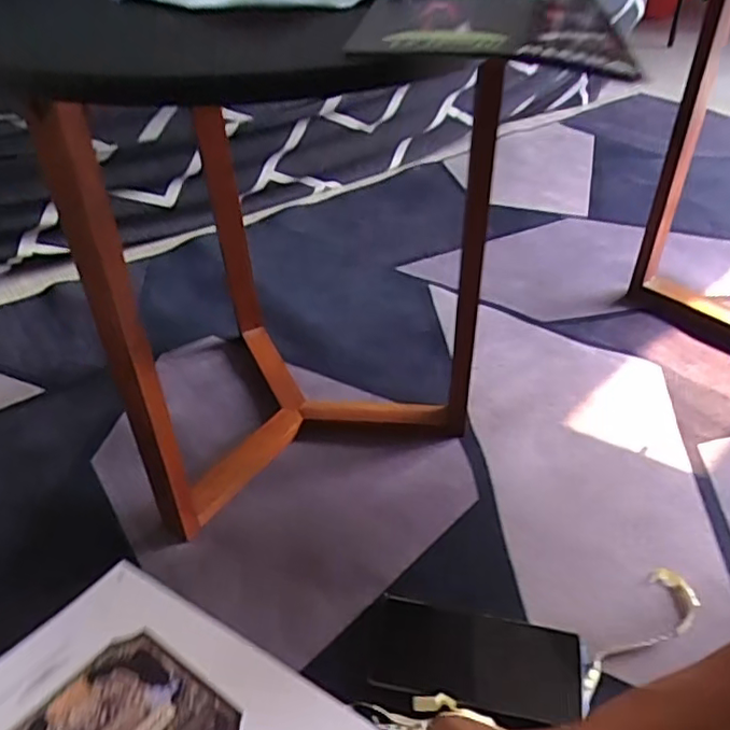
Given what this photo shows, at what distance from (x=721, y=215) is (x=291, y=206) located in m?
0.81

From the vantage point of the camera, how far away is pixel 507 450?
2.270 feet

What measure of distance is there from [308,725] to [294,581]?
6.92 inches

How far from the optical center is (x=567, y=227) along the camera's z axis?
114.8 centimetres

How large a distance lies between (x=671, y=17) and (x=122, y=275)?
154.4cm

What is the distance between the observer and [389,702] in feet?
1.62

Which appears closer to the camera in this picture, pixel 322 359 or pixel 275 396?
pixel 275 396

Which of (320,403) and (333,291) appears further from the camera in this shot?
(333,291)

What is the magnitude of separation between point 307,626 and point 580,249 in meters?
0.78

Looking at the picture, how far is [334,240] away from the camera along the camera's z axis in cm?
117.0

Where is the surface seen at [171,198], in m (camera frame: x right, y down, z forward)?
(-0.380, -0.327, 1.260)

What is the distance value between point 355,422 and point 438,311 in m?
0.31

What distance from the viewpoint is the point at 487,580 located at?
0.57 metres

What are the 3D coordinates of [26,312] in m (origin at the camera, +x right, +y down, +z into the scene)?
(-0.534, -0.082, 1.010)

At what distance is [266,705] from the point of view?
0.42 meters

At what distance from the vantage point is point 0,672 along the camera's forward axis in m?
0.44

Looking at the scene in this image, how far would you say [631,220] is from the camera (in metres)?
1.16

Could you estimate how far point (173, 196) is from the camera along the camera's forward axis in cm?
126.0

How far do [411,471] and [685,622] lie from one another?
28.1 centimetres

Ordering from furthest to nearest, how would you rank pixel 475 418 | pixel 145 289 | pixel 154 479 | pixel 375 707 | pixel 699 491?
pixel 145 289, pixel 475 418, pixel 699 491, pixel 154 479, pixel 375 707

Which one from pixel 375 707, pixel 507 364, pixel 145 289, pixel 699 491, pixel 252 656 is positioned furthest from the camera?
pixel 145 289

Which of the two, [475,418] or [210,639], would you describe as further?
[475,418]

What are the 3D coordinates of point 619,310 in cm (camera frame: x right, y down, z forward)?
(36.7, -7.8, 92.4)
